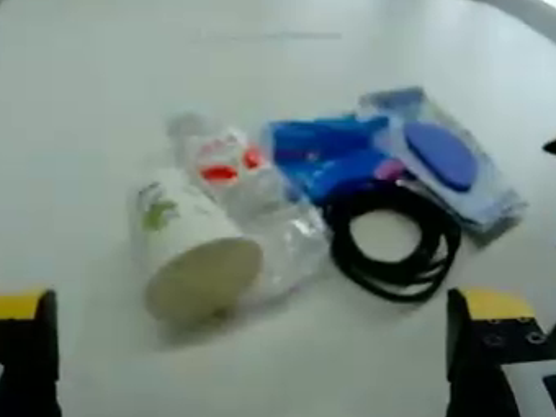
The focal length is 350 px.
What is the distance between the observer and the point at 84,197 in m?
0.253

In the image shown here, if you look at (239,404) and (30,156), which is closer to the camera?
(239,404)

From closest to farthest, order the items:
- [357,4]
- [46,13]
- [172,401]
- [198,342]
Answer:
[172,401]
[198,342]
[46,13]
[357,4]

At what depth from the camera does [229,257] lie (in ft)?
0.601

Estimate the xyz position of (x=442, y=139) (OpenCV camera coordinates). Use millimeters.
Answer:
(191, -72, 364)

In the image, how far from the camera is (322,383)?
0.192m

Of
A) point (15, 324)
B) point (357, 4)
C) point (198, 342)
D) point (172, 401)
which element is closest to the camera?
point (15, 324)

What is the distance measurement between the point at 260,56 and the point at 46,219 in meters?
0.372

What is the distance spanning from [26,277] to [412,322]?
27.2cm

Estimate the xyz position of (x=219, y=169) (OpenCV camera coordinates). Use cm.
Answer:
(-3.8, -2.6, 22.7)

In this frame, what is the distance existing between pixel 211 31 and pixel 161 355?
0.504 metres

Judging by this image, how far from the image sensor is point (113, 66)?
1.312 feet

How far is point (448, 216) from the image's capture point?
10.55 inches

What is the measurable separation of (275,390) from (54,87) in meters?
0.409

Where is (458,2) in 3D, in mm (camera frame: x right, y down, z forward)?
(896, -925, 1278)

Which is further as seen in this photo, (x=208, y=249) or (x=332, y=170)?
(x=332, y=170)

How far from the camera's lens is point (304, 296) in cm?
23.2

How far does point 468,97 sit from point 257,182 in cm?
45.6

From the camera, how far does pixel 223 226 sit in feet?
0.589

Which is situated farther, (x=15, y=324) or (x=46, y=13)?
(x=46, y=13)

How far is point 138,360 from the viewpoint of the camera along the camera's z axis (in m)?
0.182

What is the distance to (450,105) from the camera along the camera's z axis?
45.8 cm

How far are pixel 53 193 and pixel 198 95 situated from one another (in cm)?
20.3
